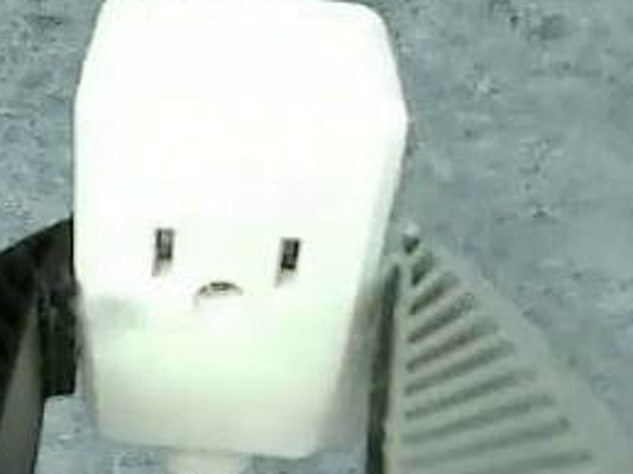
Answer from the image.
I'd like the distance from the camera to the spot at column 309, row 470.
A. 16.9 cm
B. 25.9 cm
B
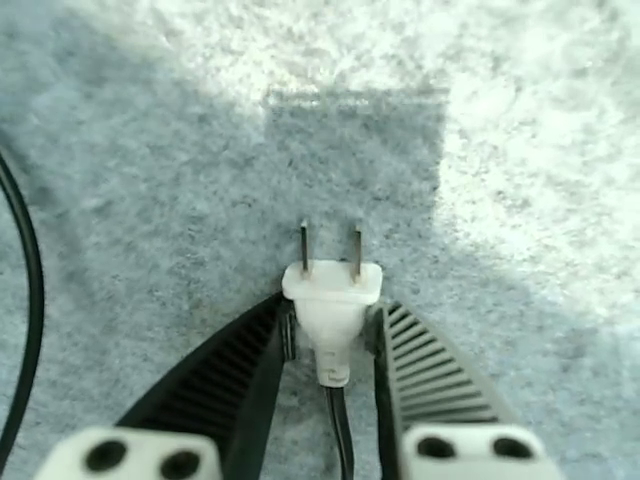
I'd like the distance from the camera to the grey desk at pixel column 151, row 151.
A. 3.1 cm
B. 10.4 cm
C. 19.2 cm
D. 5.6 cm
B
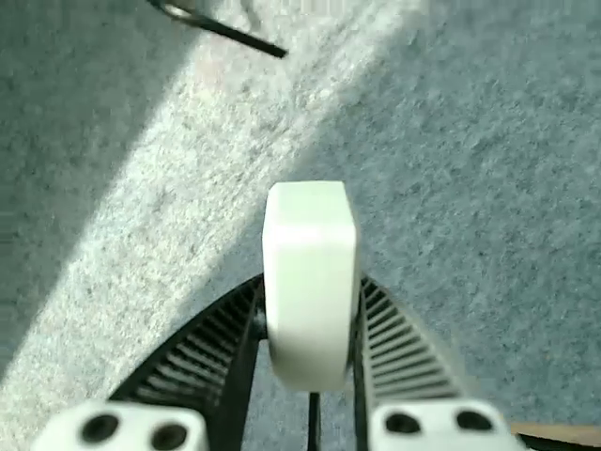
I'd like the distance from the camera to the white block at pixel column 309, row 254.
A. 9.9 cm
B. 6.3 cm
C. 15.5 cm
A
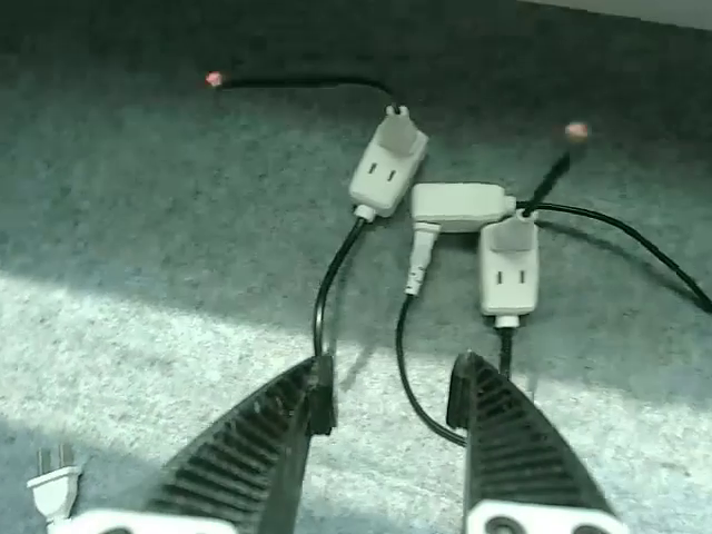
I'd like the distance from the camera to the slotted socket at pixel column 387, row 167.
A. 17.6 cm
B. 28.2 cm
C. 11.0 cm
B
